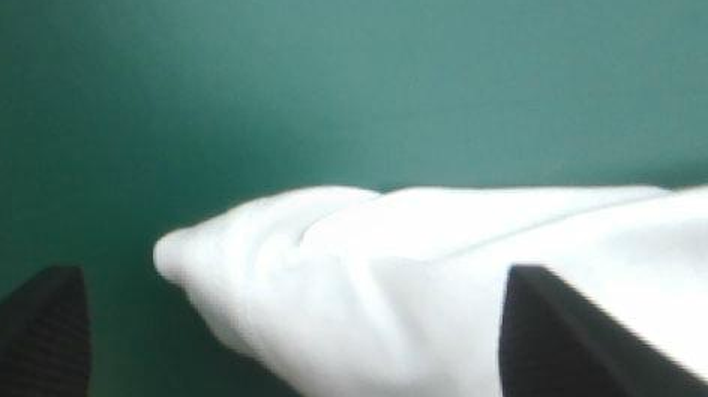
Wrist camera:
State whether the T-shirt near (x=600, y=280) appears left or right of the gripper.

Right

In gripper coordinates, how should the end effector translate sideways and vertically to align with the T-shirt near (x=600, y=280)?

2.7in to the right, then 0.9in down

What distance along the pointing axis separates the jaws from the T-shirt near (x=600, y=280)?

1.8in

